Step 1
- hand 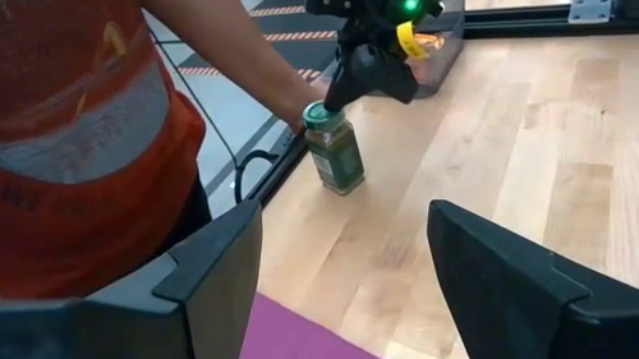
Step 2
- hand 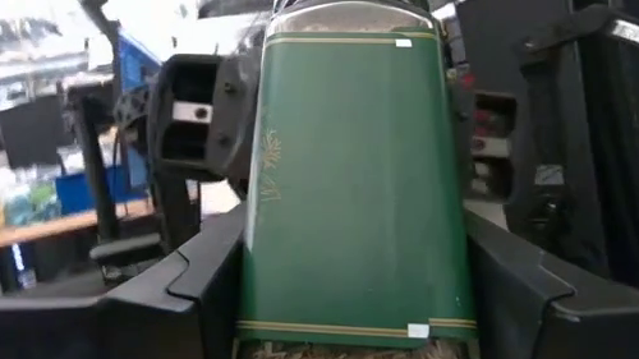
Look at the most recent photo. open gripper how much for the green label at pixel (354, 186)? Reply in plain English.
Measured across, the green label at pixel (354, 186) comes to 4.2cm.
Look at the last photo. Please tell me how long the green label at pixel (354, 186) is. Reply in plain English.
The real-world length of the green label at pixel (354, 186) comes to approximately 6.6cm.
